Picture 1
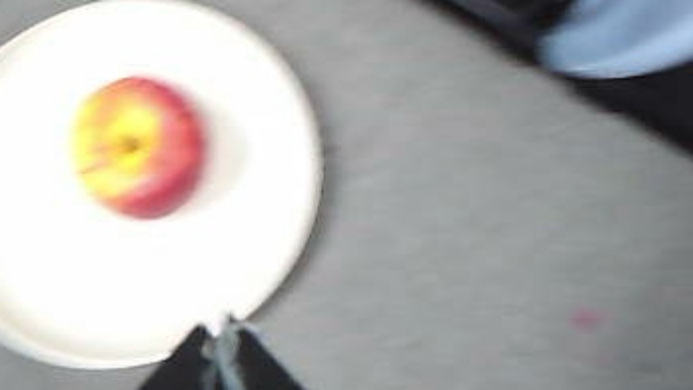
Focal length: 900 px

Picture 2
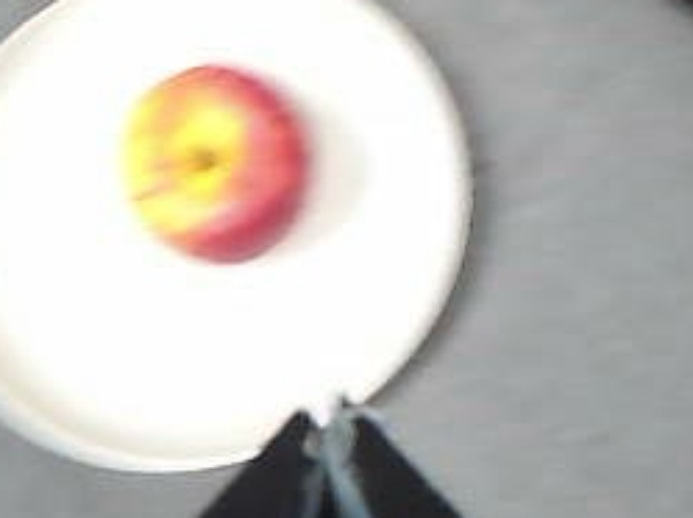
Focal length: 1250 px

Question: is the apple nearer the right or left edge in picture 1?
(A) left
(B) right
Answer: A

